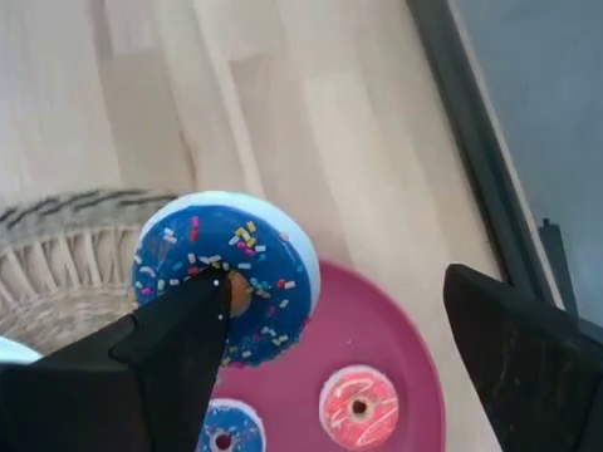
The depth of point (76, 37) is 30.3 centimetres.
The depth of point (602, 84) is 127.4 centimetres.
The depth of point (338, 102) is 30.6 centimetres.
The depth of point (401, 99) is 30.9 centimetres.
The depth of point (568, 359) is 6.4 centimetres.
The depth of point (558, 211) is 120.2 centimetres.
